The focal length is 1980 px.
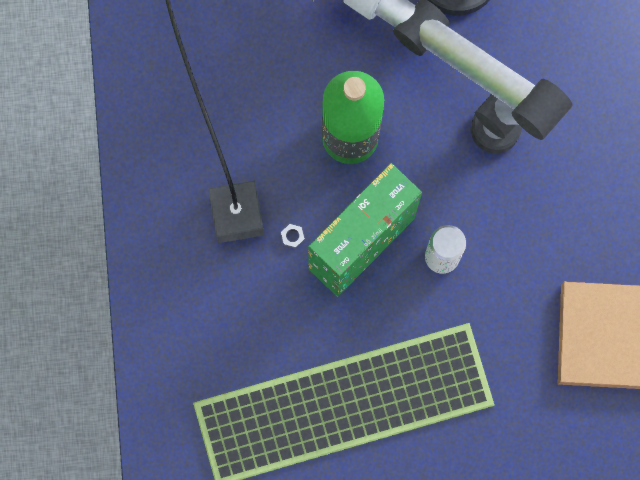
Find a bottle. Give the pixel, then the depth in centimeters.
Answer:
(352, 116), 280.2 centimeters

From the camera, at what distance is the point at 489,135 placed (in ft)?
9.92

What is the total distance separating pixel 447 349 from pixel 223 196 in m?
0.41

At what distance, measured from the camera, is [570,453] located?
2984 mm

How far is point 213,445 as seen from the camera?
2.97 meters

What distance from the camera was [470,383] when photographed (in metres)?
2.98

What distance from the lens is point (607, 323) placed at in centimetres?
297.7

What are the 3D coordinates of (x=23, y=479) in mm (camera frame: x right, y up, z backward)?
(-584, -472, -3907)

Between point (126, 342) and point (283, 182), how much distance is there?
34.3cm

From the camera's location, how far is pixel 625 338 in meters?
2.97

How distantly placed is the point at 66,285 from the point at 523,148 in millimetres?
1248

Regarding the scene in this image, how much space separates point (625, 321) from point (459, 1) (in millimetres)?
554

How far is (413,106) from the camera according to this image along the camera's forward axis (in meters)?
3.07

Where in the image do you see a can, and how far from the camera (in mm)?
[445, 249], 2899 mm

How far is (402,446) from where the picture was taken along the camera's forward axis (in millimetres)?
2984

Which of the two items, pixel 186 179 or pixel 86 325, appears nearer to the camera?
pixel 186 179

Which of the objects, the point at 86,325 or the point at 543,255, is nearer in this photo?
the point at 543,255

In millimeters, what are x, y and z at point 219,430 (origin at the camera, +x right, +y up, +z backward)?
(-151, -285, -2973)
